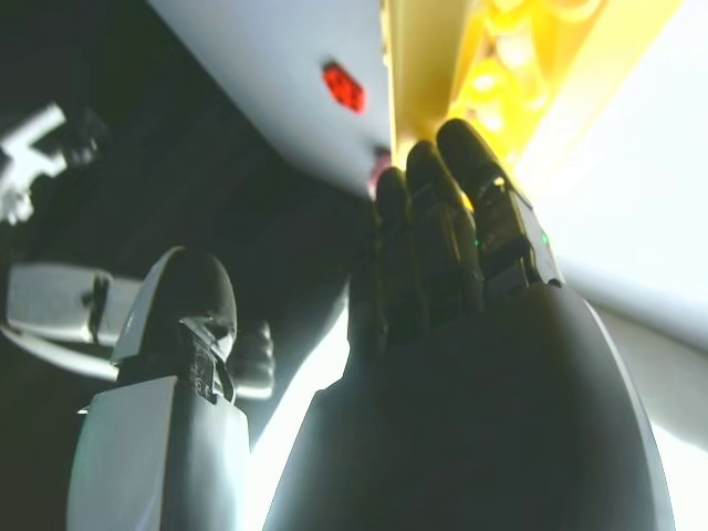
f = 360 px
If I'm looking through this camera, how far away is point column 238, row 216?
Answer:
about 27.1 inches
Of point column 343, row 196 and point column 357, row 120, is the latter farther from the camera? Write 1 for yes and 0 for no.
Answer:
0
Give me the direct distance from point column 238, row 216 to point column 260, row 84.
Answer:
about 10.7 inches
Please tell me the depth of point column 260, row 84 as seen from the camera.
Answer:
about 19.1 inches
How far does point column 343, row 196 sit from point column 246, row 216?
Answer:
about 7.8 inches
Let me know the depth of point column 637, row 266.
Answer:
about 11.3 inches
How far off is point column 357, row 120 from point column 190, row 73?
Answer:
about 16.6 inches
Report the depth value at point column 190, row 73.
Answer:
about 24.3 inches
